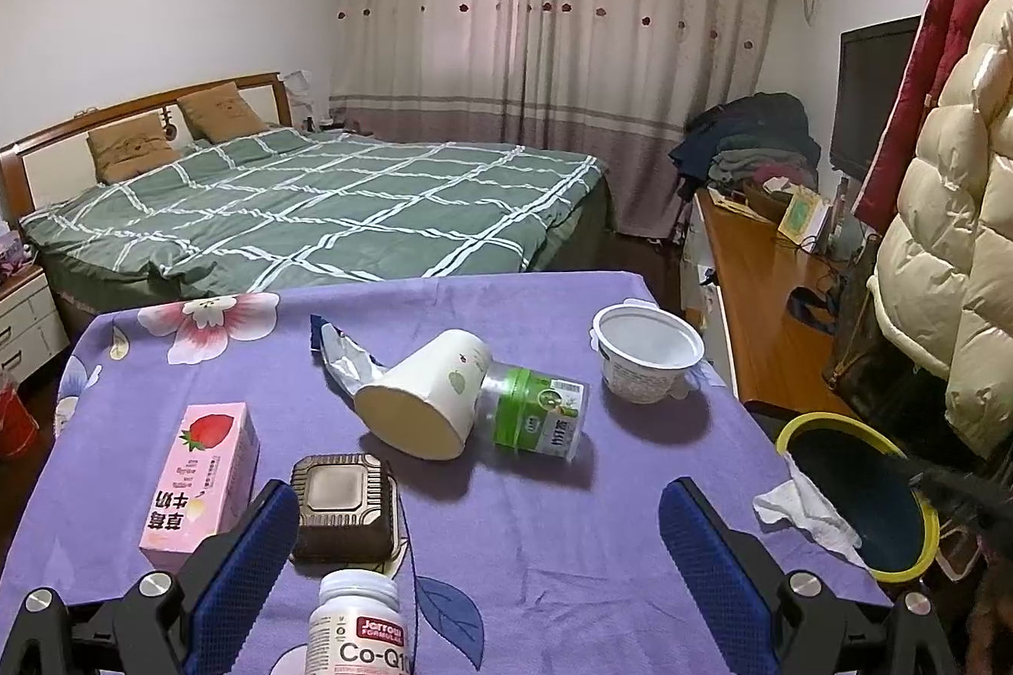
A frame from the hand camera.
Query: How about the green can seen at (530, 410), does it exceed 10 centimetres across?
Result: No
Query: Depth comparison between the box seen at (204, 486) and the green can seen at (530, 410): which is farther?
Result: The green can
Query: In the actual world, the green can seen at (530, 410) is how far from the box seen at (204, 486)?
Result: 21.1 centimetres
